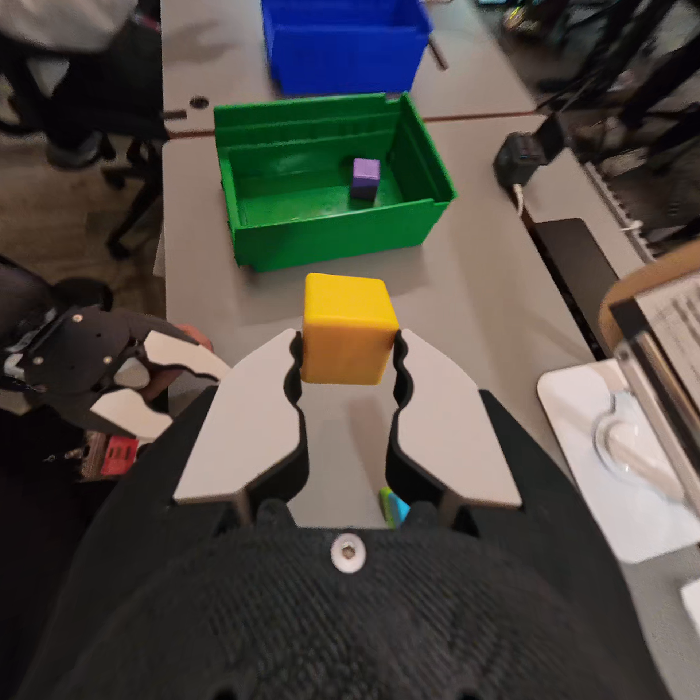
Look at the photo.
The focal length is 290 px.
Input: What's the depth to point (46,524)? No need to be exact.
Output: Approximately 30 cm
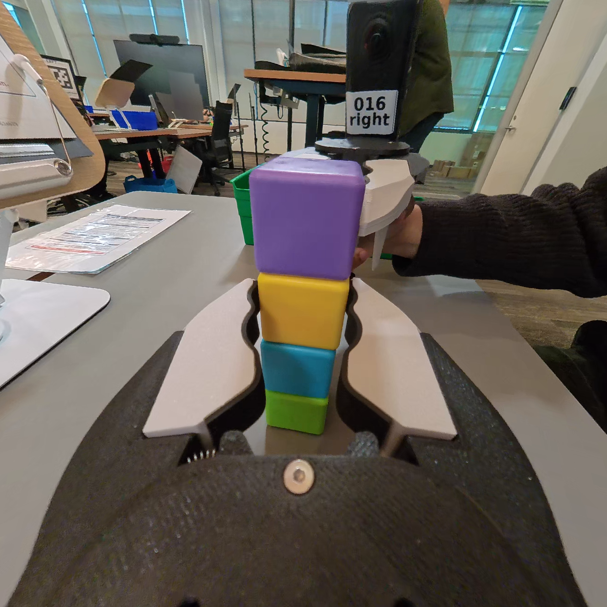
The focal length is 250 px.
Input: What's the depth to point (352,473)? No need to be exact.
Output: Approximately 5 cm
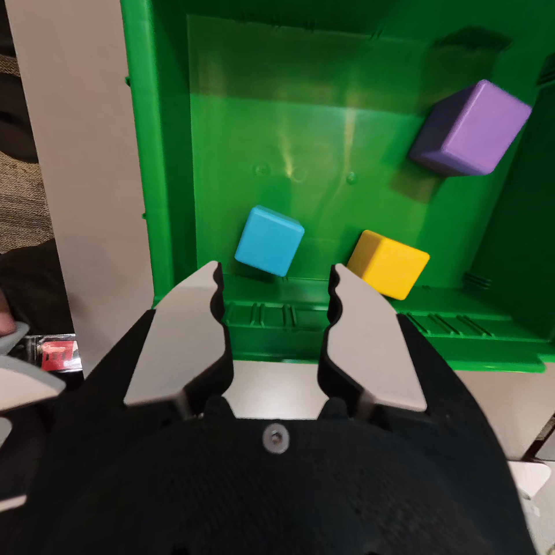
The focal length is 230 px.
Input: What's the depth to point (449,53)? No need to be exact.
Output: Approximately 17 cm
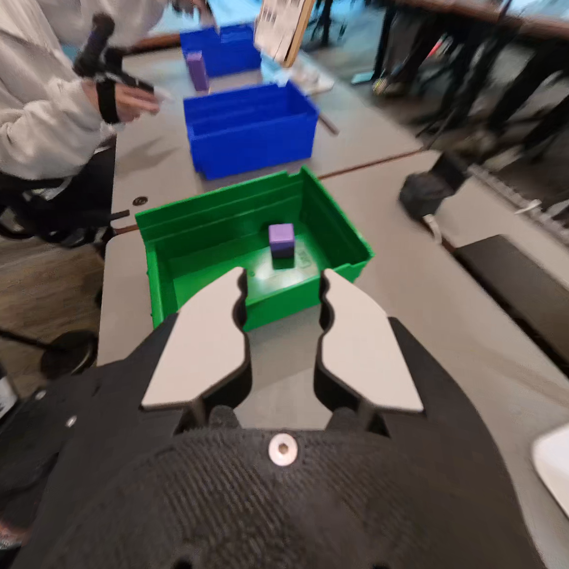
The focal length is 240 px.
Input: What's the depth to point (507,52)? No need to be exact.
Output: Approximately 251 cm
